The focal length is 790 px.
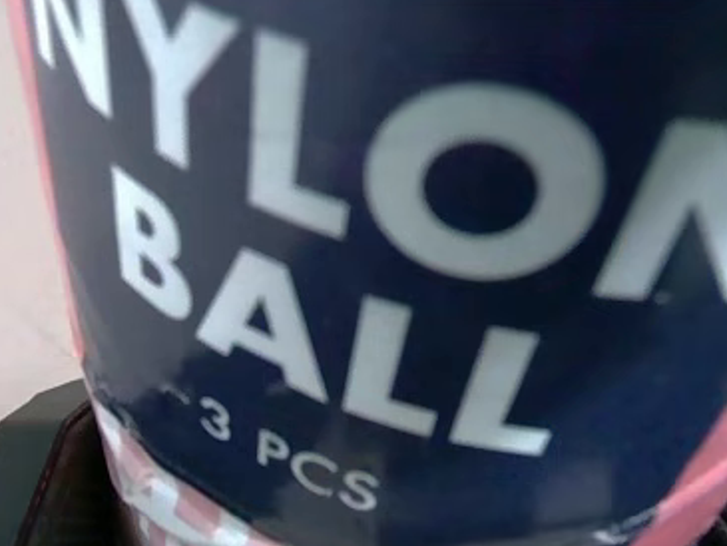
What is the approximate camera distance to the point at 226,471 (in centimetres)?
5.6

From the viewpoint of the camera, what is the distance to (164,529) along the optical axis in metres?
0.061

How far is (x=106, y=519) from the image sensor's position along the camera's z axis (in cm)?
7.4

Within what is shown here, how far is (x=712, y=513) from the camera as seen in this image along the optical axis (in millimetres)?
61

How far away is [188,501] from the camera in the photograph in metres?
0.058

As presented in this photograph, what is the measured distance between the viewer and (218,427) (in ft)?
0.178
